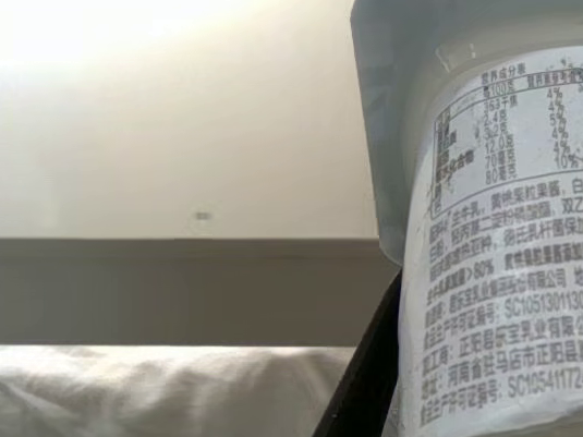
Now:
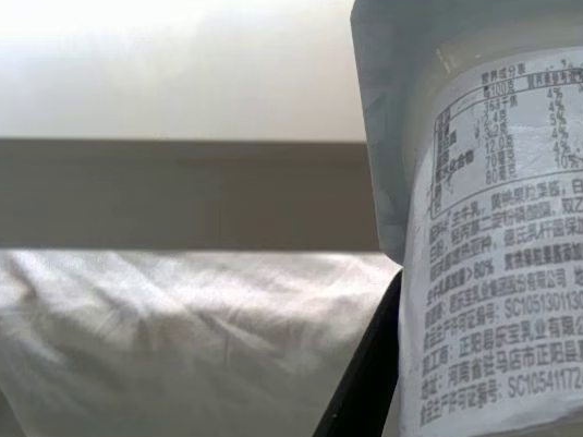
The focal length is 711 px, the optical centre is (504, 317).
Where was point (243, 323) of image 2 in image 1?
[41, 390]
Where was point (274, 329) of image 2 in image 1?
[73, 397]
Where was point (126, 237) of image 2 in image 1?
out of view
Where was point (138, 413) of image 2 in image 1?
out of view
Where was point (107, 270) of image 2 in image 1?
out of view
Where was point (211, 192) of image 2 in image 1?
out of view
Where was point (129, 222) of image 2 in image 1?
out of view
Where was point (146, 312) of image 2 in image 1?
out of view
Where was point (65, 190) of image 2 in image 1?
out of view
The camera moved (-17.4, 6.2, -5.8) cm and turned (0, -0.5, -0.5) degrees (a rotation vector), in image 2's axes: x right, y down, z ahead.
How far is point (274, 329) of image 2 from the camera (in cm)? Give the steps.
Match in image 1: (73, 397)
Lens distortion: small
Without the rotation = (73, 397) rotated by (0, 0.5, 0.5) degrees = (81, 393)
Parallax in x = 81 − 274 = -193 px
Pixels from centre = 81 − 504 = -423 px
Depth = (focal length × move right − pixels from centre × move ahead) ÷ parallax = (711 × (-17.4) − (-423) × (-5.8)) ÷ (-193) = (-12371.4 − 2453.4) ÷ (-193) = -14824.8 ÷ (-193) = 76.8 cm
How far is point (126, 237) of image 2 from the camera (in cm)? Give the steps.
Match in image 1: out of view, so can't triangulate
Depth by eye ≈ 49.0 cm
